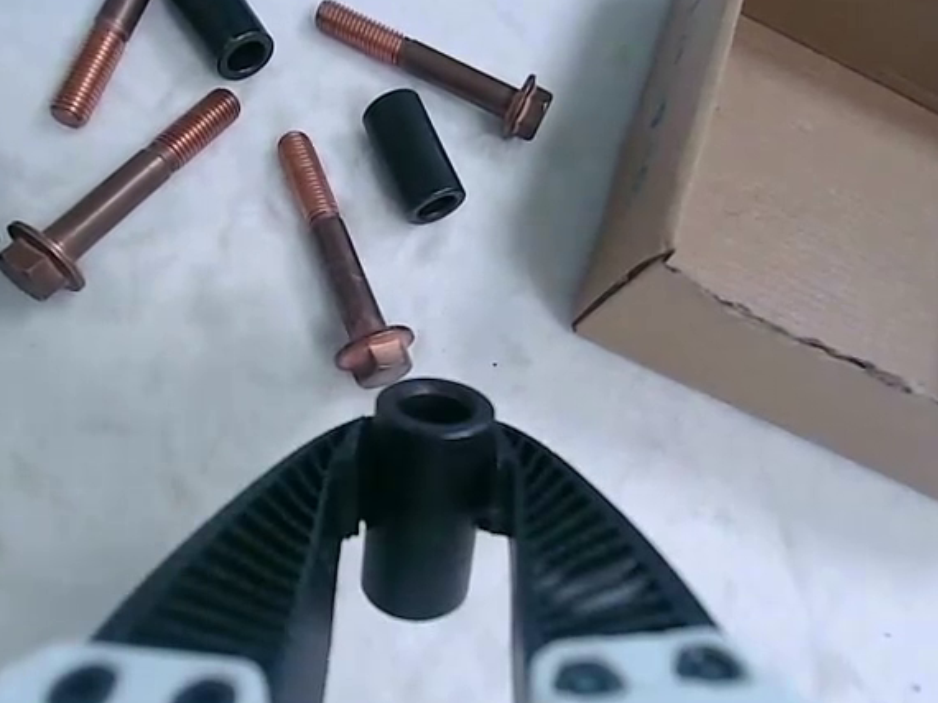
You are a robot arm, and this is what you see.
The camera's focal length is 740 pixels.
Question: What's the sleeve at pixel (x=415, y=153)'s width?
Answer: approx. 1.6 cm

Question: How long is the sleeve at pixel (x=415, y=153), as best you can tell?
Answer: approx. 3.7 cm

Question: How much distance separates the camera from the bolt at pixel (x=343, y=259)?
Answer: approx. 19.4 cm

